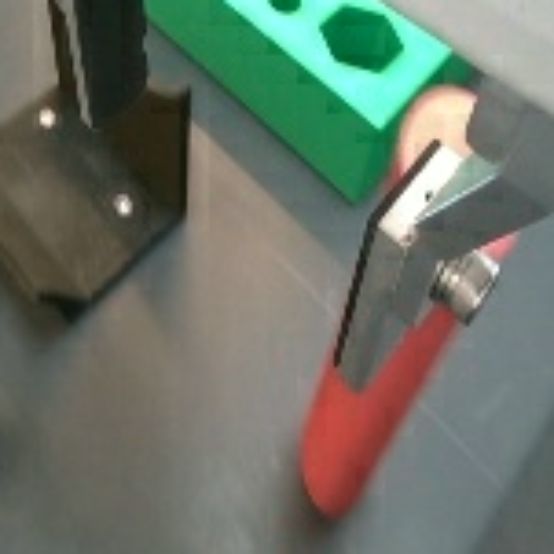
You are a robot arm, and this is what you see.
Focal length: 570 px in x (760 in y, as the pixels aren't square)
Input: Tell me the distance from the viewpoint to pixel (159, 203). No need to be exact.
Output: 0.34 meters.
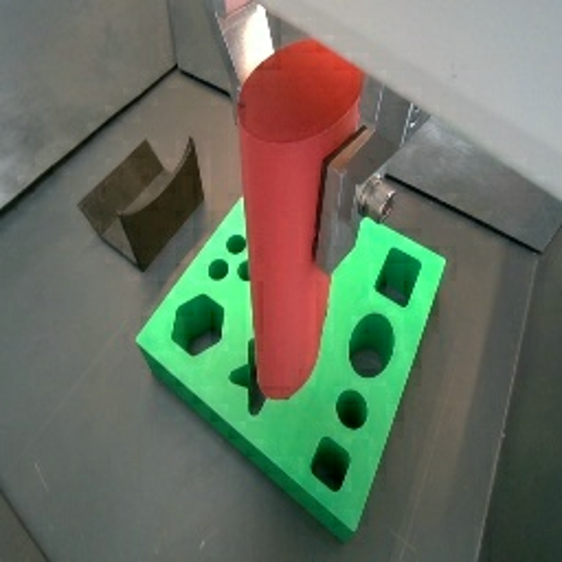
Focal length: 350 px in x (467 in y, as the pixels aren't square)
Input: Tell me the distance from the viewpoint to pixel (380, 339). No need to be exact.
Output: 0.35 meters.
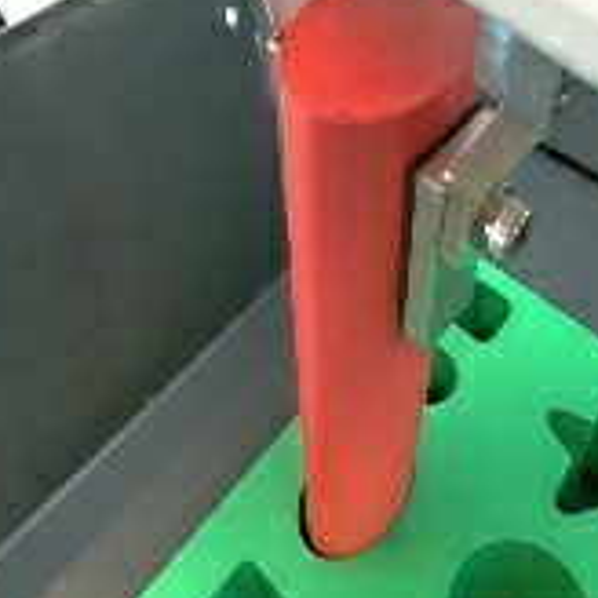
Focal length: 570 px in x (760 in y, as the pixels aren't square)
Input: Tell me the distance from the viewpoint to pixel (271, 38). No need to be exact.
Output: 0.13 meters.
